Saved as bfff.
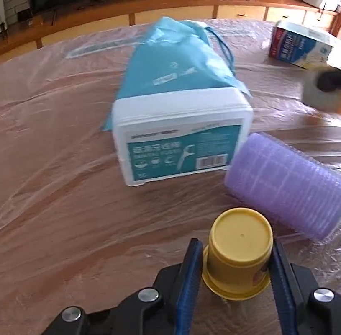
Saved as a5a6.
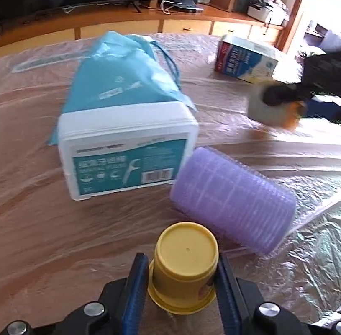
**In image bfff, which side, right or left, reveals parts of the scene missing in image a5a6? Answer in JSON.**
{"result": "left"}

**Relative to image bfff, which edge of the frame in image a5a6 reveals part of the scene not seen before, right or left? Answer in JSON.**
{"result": "right"}

